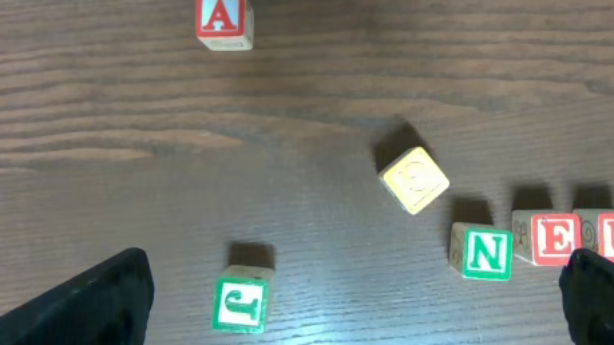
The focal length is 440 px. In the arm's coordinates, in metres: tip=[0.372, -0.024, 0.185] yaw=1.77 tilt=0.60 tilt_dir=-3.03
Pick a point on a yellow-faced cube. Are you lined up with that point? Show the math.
Yellow-faced cube: at (414, 179)
Where the gripper would land if it went straight down: (333, 214)
Error right in the picture ≈ 0.048 m
Error up in the picture ≈ 0.023 m
Picture right, in the arm's axes = (cos(yaw), sin(yaw)) = (cos(1.77), sin(1.77)) = (-0.198, 0.980)
Picture up, in the arm's axes = (-sin(yaw), cos(yaw)) = (-0.980, -0.198)
Move = error right * picture right + error up * picture up = 0.048 * (-0.198, 0.980) + 0.023 * (-0.980, -0.198) = (-0.032, 0.042) m
Target = tip + move = (0.372, -0.024) + (-0.032, 0.042) = (0.340, 0.018) m
Distance to move = sqrt((-0.032)^2 + 0.042^2) = 0.053 m
Lined up (within 0.02 m)? 0.053 >= 0.02, so no
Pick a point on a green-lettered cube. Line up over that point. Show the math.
Green-lettered cube: at (241, 301)
Where the gripper would land if it went straight down: (333, 214)
Error right in the picture ≈ -0.052 m
Error up in the picture ≈ -0.048 m
Picture right, in the arm's axes = (cos(yaw), sin(yaw)) = (cos(1.77), sin(1.77)) = (-0.198, 0.980)
Picture up, in the arm's axes = (-sin(yaw), cos(yaw)) = (-0.980, -0.198)
Move = error right * picture right + error up * picture up = -0.052 * (-0.198, 0.980) + (-0.048) * (-0.980, -0.198) = (0.057, -0.041) m
Target = tip + move = (0.372, -0.024) + (0.057, -0.041) = (0.429, -0.065) m
Distance to move = sqrt(0.057^2 + (-0.041)^2) = 0.070 m
Already lined up (within 0.02 m)? 0.070 >= 0.02, so no
